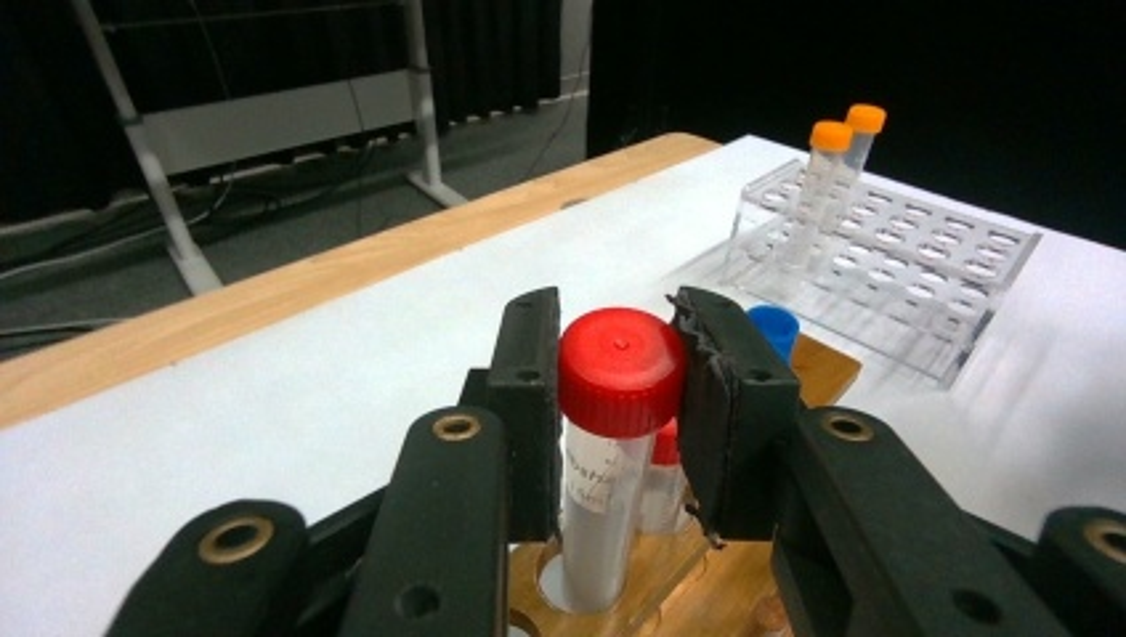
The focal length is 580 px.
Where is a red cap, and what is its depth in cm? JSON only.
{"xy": [620, 349], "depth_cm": 9.0}
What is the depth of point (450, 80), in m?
2.295
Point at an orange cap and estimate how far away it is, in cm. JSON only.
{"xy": [867, 118], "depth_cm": 35.0}
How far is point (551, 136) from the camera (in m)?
2.380
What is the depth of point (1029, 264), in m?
0.446
